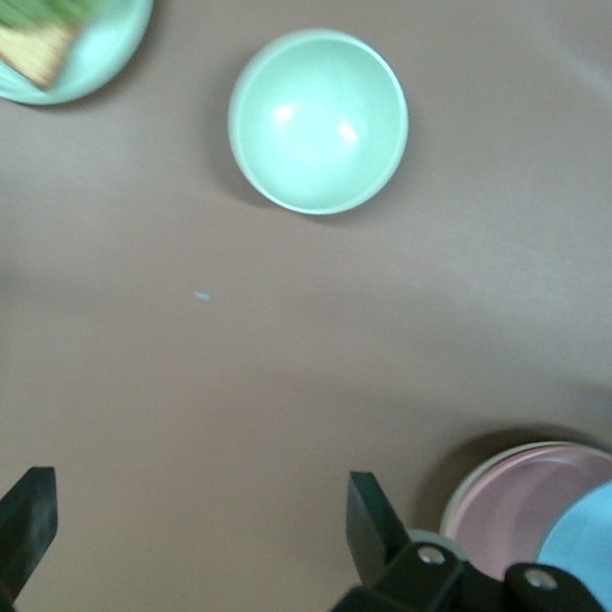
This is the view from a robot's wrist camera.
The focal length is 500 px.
- How far past the fingertips, in the pointing direction, is the green bowl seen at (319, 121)? I need it in cm. Return JSON.
- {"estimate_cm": 27.2}
- Tell me the sideways distance I'd have to cover to line up with the green bowl. I need it in cm. Return JSON. Use signs: + is right.
- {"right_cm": 8.3}
